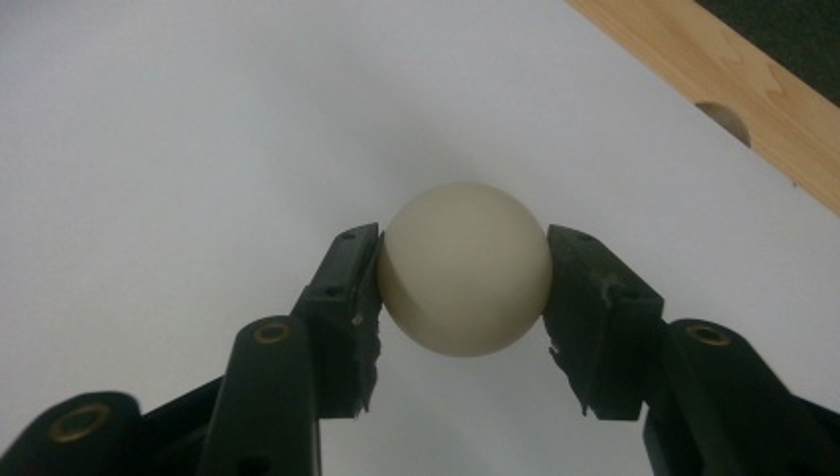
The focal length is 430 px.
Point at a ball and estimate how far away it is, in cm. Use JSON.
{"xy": [464, 254], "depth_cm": 8.9}
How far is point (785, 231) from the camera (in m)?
0.25
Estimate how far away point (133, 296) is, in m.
0.20
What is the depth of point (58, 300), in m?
0.20
